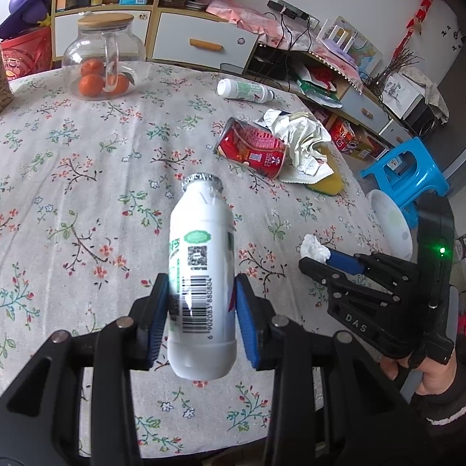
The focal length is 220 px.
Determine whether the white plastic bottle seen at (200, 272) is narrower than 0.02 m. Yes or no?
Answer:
no
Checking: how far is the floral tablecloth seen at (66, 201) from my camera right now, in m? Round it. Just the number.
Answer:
0.18
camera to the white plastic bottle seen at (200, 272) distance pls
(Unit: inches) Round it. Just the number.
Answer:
4
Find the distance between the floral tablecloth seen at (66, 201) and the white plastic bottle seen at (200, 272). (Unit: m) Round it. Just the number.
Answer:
0.16
